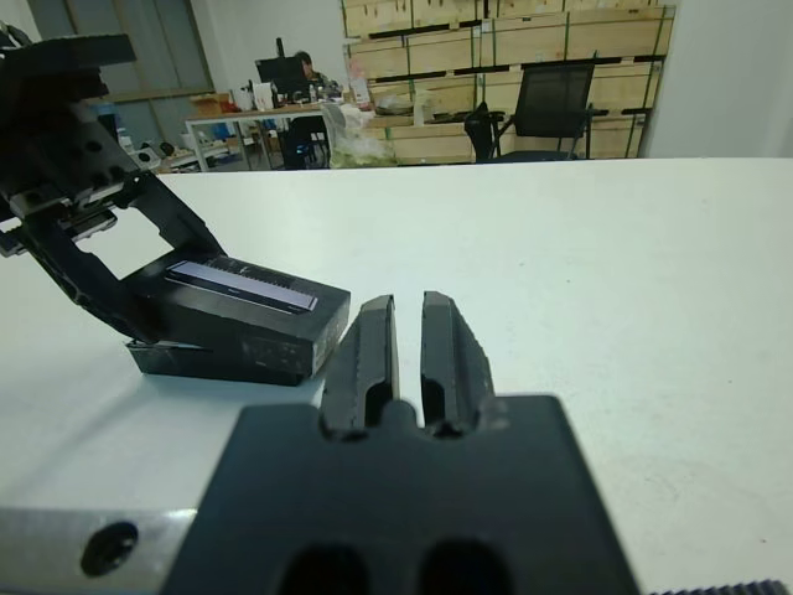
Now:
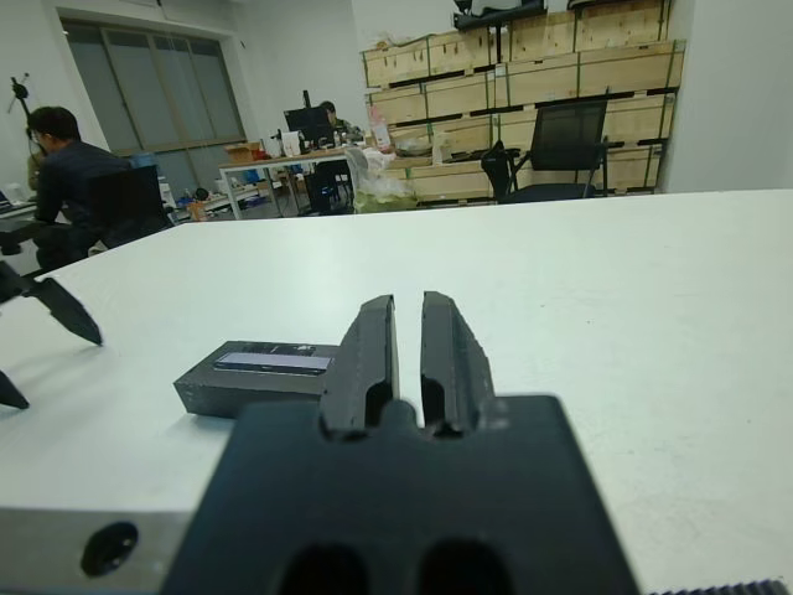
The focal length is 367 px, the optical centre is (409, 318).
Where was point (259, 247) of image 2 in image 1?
[226, 202]
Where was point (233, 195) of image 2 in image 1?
[201, 151]
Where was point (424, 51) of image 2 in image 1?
[407, 1]
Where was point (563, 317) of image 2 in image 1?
[544, 279]
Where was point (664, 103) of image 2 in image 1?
[651, 71]
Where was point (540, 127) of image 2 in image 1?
[526, 89]
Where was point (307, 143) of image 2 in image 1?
[281, 96]
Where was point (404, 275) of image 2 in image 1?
[383, 236]
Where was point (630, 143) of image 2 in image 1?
[614, 111]
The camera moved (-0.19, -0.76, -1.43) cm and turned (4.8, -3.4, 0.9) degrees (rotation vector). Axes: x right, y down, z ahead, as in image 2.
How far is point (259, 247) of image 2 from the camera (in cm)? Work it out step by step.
In image 1: (226, 202)
Lens distortion: small
Corrected for the turn = (226, 202) rotated by (-4.8, 3.4, -0.9) degrees = (255, 240)
Parallax in y = 240 - 247 = -7 px, too small to triangulate
Depth ≈ 61.7 cm
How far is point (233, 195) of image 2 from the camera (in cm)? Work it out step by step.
In image 1: (201, 151)
Lens distortion: small
Corrected for the turn = (201, 151) rotated by (-4.8, 3.4, -0.9) degrees = (233, 194)
Parallax in y = 194 - 195 = -1 px, too small to triangulate
Depth ≈ 384.7 cm
